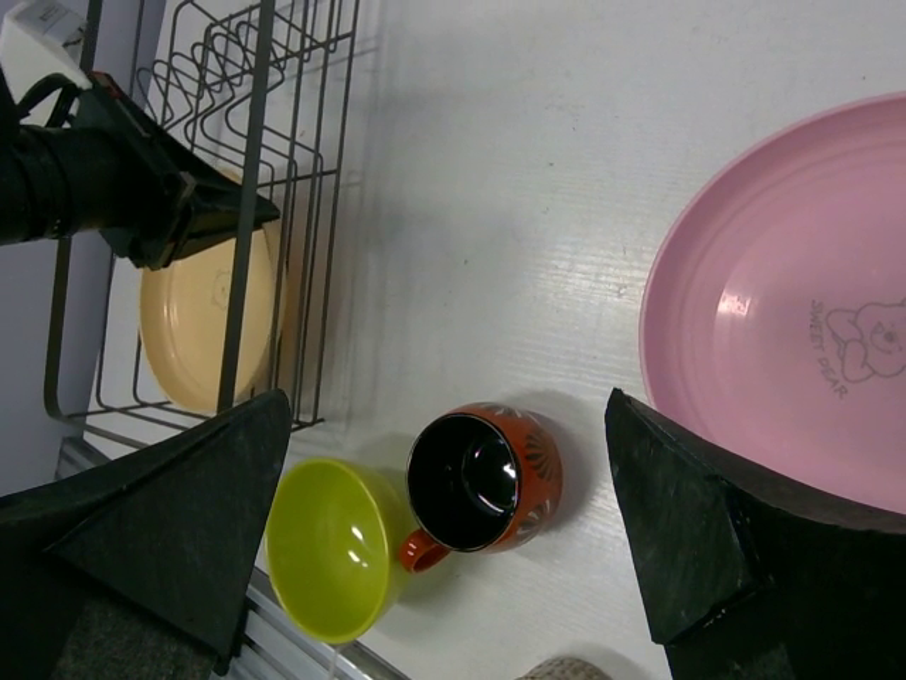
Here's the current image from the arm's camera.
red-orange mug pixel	x=484, y=479
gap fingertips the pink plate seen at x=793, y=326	19.8 cm
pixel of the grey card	grey card not visible
